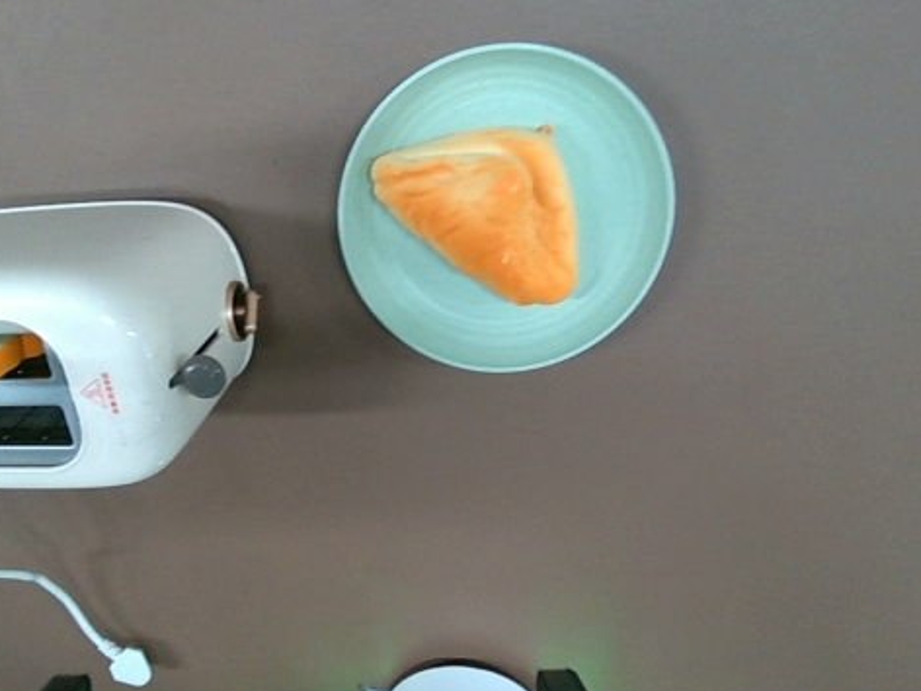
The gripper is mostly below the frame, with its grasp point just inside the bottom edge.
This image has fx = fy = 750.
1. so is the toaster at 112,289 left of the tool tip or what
Yes
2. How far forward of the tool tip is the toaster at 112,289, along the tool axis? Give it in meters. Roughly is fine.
About 0.23 meters
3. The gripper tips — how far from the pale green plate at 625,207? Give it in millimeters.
About 379 millimeters
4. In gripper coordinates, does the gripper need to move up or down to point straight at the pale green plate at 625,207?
Up
